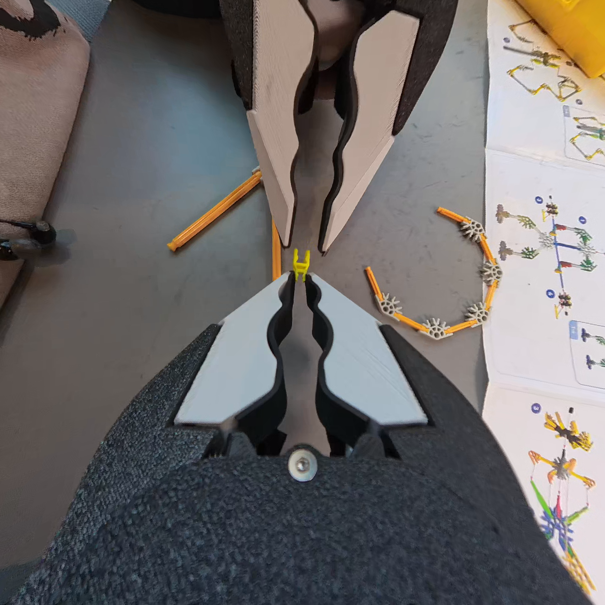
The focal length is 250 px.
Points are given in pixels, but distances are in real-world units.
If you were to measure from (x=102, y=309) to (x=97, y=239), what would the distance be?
0.155 feet

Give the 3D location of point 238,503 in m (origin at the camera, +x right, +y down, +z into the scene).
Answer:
(-0.012, 0.037, 0.046)

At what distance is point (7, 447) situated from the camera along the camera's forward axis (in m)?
0.138

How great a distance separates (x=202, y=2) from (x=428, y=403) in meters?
0.319

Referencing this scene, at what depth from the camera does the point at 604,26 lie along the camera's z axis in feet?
0.683

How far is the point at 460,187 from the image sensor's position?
0.658 feet

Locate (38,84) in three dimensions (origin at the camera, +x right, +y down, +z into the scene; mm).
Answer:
(-164, -135, 157)

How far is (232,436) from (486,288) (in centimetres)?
19.9

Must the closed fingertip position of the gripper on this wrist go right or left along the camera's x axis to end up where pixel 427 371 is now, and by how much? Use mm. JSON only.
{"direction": "right", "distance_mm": 38}

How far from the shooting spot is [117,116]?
0.186m

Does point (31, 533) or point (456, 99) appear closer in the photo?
point (31, 533)

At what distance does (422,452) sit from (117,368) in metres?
0.167

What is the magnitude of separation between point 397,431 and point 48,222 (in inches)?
9.08

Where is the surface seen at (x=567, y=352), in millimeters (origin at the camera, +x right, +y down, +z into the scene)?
(186, 35, 178)

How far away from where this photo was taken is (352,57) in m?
0.106

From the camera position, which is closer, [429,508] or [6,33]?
[429,508]

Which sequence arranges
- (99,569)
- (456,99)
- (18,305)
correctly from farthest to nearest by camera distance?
(456,99)
(18,305)
(99,569)

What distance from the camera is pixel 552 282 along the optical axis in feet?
0.622

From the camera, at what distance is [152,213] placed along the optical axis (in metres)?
0.174

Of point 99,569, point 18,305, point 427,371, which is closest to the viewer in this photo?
point 99,569

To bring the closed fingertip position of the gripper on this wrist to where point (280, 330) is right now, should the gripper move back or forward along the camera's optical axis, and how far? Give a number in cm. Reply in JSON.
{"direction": "back", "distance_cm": 4.7}

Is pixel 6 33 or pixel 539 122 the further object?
pixel 539 122

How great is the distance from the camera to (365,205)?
19.0cm

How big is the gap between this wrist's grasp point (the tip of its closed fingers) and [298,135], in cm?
12.4

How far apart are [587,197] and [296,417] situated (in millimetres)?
290

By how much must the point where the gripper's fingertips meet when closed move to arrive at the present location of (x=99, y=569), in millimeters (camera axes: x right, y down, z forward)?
(-31, 56, -113)

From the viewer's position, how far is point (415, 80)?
111mm
